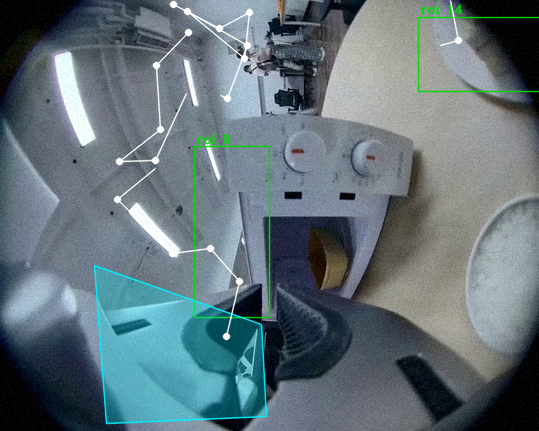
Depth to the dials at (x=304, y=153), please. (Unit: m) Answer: 0.110 m
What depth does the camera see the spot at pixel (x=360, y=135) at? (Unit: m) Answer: 0.101 m
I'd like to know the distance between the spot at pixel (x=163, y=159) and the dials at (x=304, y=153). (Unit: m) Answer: 3.268 m
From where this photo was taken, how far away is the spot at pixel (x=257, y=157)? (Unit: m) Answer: 0.122 m
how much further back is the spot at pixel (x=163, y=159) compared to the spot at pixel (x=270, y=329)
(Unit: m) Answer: 1.826 m
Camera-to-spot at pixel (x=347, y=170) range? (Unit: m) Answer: 0.121 m
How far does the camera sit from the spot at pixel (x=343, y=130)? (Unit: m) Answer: 0.103 m
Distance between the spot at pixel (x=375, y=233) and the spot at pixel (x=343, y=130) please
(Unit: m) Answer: 0.177 m
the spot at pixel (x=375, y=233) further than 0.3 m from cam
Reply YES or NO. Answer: NO
